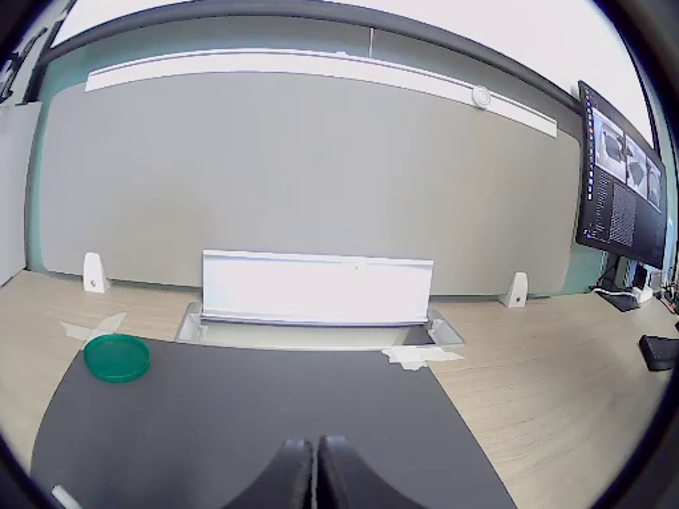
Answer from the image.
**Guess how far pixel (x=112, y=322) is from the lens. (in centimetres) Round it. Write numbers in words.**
thirty-eight centimetres

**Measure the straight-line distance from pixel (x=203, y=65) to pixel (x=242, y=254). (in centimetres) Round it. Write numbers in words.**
twenty-seven centimetres

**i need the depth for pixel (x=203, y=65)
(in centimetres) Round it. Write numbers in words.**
forty centimetres

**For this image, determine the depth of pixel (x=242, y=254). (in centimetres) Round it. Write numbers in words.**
forty-eight centimetres

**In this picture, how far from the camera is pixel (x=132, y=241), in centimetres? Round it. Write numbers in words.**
forty-six centimetres

